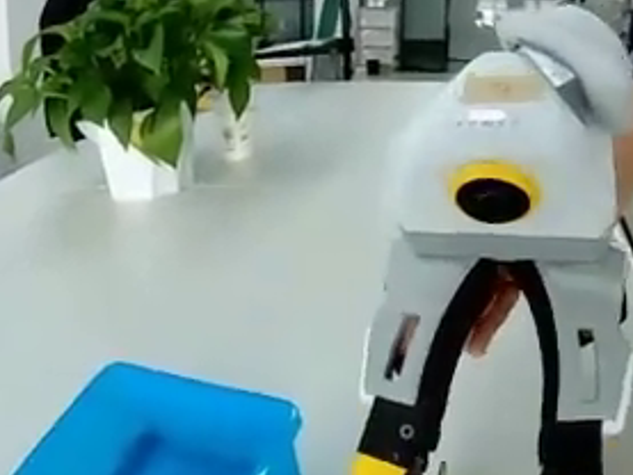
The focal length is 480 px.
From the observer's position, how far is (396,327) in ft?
0.587

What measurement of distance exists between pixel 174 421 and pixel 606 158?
0.243 meters

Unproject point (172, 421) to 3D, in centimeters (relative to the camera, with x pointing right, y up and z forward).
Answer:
(-8.4, -9.8, 24.8)

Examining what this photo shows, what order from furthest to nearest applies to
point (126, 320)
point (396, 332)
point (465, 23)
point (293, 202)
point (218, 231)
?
point (465, 23), point (293, 202), point (218, 231), point (126, 320), point (396, 332)

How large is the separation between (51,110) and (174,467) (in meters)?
0.522

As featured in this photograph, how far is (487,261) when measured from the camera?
0.178m

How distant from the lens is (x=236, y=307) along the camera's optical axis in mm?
392

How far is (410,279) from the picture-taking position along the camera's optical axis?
0.185 meters

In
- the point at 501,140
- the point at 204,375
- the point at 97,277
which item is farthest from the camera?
the point at 97,277

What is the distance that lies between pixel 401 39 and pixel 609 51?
589.5cm

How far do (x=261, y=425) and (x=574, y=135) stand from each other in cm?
18.5

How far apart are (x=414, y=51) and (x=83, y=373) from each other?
5.806m

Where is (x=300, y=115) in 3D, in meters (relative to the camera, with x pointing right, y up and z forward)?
(-0.046, 0.292, 1.140)

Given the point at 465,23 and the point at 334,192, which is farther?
the point at 465,23

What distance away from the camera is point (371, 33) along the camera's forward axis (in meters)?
5.509

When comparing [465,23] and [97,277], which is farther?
[465,23]

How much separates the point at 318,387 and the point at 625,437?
19.1 centimetres

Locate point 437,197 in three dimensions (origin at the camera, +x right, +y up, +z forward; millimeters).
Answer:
(37, 13, 145)

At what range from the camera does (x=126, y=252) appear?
0.510 m

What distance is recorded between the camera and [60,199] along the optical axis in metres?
0.730

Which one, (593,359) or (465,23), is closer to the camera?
(593,359)

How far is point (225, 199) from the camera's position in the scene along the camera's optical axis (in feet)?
2.074

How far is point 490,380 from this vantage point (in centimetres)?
28.2
